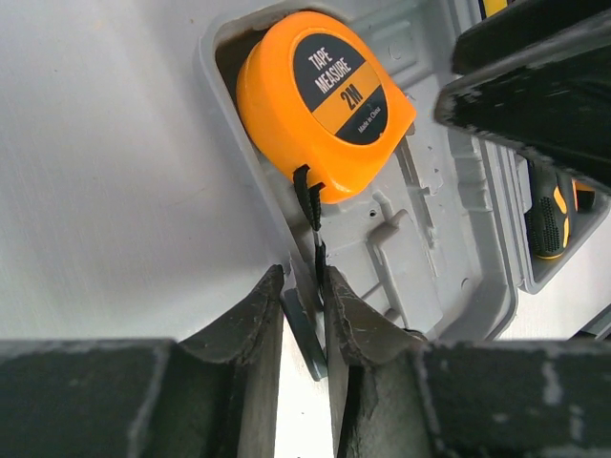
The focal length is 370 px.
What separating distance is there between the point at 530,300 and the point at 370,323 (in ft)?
0.806

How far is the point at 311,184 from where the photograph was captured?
0.415 feet

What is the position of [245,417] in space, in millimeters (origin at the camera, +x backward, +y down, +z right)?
(-59, 30, -10)

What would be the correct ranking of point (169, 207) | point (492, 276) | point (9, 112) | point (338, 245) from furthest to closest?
point (492, 276) > point (338, 245) > point (169, 207) > point (9, 112)

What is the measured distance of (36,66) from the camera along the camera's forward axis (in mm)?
108

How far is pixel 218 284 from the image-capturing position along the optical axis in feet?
0.481

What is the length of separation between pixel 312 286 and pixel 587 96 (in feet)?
0.327

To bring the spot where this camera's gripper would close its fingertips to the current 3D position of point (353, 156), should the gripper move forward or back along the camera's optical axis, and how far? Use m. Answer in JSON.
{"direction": "back", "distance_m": 0.025}

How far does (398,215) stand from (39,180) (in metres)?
0.137

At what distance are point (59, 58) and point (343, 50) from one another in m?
0.089

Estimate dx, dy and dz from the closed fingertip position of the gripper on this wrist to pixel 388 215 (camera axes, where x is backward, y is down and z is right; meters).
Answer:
(-0.021, -0.025, 0.039)

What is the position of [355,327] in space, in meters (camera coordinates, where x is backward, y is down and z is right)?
(-0.085, 0.023, 0.011)

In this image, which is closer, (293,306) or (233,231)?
(293,306)

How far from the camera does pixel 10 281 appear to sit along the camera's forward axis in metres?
0.111

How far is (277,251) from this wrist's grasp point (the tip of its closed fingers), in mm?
17

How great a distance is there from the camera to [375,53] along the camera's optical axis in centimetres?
16.5

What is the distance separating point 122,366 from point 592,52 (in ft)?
0.384

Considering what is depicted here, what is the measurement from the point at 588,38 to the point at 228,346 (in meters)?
0.109

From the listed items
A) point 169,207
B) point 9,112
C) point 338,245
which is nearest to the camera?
point 9,112

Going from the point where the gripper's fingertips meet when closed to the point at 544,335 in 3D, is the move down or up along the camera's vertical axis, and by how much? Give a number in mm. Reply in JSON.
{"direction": "down", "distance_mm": 68}

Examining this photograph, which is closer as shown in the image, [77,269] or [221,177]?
[77,269]

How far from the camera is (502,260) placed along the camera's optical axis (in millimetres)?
217

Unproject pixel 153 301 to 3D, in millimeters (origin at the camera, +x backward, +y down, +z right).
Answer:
(-134, 26, -56)

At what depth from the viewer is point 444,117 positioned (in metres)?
0.117

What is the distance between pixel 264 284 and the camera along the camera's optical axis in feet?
0.397

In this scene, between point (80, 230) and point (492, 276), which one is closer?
point (80, 230)

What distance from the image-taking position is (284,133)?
118mm
